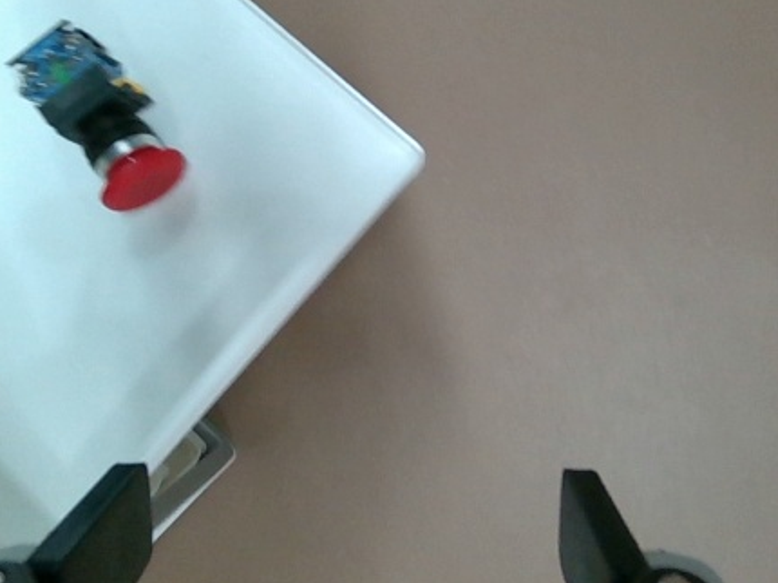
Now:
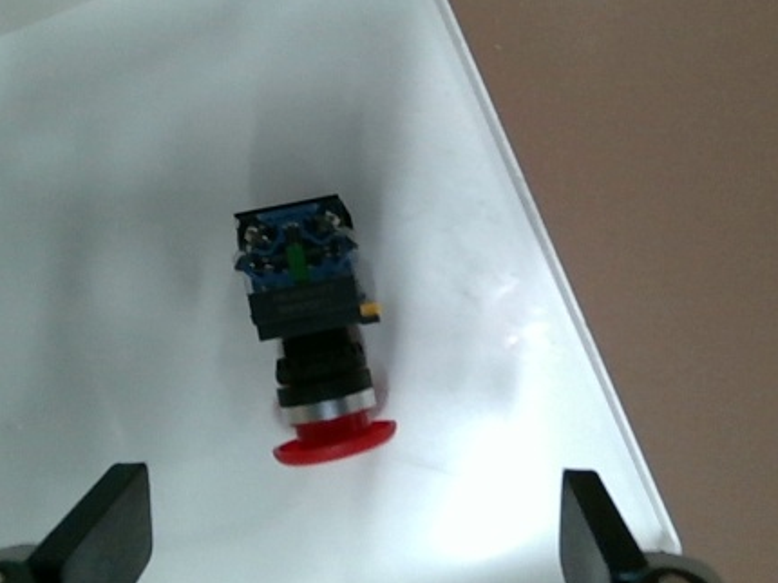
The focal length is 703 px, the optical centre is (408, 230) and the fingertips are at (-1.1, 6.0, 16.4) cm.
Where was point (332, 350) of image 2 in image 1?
[107, 117]
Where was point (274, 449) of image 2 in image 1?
[101, 199]
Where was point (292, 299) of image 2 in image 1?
[65, 97]
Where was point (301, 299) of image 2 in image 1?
[71, 95]
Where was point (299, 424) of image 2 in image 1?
[106, 172]
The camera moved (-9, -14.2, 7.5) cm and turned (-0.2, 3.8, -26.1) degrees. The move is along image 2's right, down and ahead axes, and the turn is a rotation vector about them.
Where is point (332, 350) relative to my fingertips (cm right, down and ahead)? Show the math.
Same point in image 1: (107, 117)
Lens distortion: small
With the camera's turn undone = (107, 117) rotated by (0.2, -3.8, 26.1) degrees = (136, -24)
Disparity in y = -24 - 350 = -374 px
Pixels from centre = -24 - 230 = -254 px
Depth = (focal length * move down - pixels from centre * move ahead) / disparity = (703 * (-14.2) - (-254) * 7.5) / (-374) = (-9982.6 - (-1905)) / (-374) = -8077.6 / (-374) = 21.6 cm
Right of the camera = (x - centre x) * depth / focal length = (332 - 408) * 21.6 / 703 = -2.3 cm
Down from the camera = (y - centre y) * depth / focal length = (350 - 230) * 21.6 / 703 = 3.7 cm
Offset = (right, down, depth) - fingertips = (-2.3, 3.7, 21.6) - (-1.1, 6.0, 16.4) = (-1.2, -2.3, 5.2) cm
Would the fingertips close on that exact spot? no
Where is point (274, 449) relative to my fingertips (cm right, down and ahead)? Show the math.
Same point in image 1: (101, 199)
Lens distortion: small
With the camera's turn undone = (101, 199) rotated by (0.2, -3.8, 26.1) degrees = (93, 49)
Disparity in y = 49 - 449 = -400 px
Pixels from centre = 49 - 230 = -181 px
Depth = (focal length * move down - pixels from centre * move ahead) / disparity = (703 * (-14.2) - (-181) * 7.5) / (-400) = (-9982.6 - (-1357.5)) / (-400) = -8625.1 / (-400) = 21.6 cm
Right of the camera = (x - centre x) * depth / focal length = (274 - 408) * 21.6 / 703 = -4.1 cm
Down from the camera = (y - centre y) * depth / focal length = (449 - 230) * 21.6 / 703 = 6.7 cm
Offset = (right, down, depth) - fingertips = (-4.1, 6.7, 21.6) - (-1.1, 6.0, 16.4) = (-3.0, 0.7, 5.2) cm
Would the fingertips close on that exact spot? no
